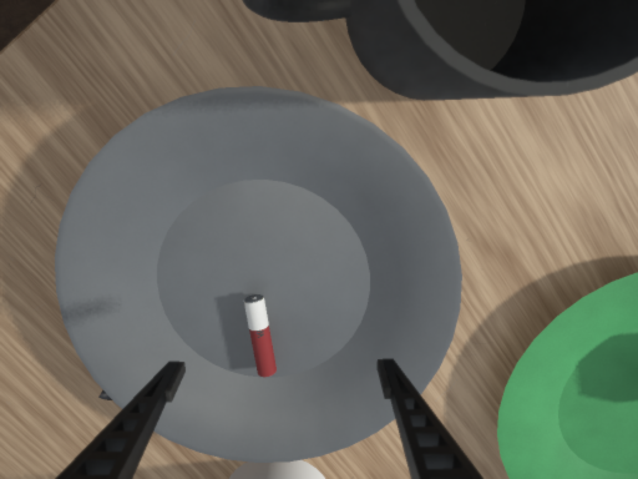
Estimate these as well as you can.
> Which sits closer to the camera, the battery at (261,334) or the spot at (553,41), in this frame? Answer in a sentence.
It's the spot at (553,41).
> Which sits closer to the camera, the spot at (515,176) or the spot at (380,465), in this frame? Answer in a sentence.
It's the spot at (515,176).
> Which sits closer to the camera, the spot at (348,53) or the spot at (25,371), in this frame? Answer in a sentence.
It's the spot at (348,53).
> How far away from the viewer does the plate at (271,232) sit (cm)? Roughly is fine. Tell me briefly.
Roughly 22 cm.
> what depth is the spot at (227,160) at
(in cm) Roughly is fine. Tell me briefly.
Estimated at 21 cm.
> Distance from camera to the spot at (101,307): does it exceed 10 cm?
Yes
